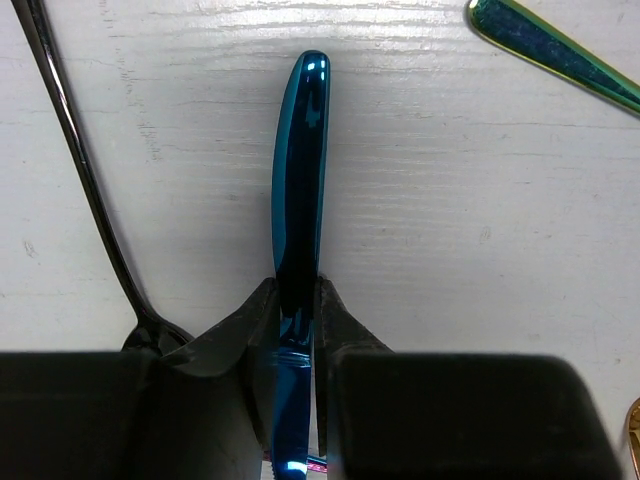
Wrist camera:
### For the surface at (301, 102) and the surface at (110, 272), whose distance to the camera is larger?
the surface at (110, 272)

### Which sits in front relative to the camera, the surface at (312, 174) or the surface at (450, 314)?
the surface at (312, 174)

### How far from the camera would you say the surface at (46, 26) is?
113 millimeters

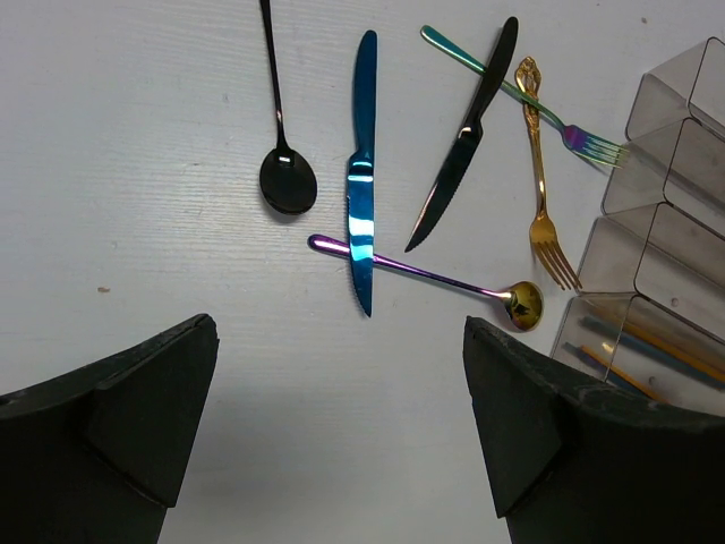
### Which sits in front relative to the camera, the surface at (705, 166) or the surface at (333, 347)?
the surface at (333, 347)

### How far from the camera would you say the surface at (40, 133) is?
277 millimeters

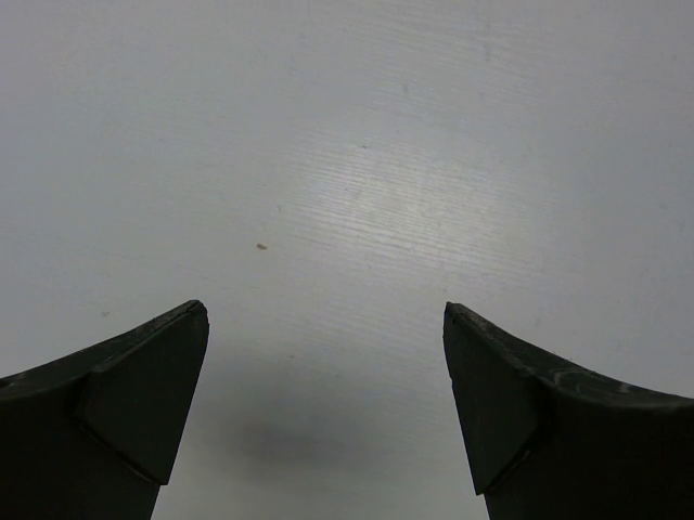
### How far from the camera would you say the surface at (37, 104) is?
309 millimeters

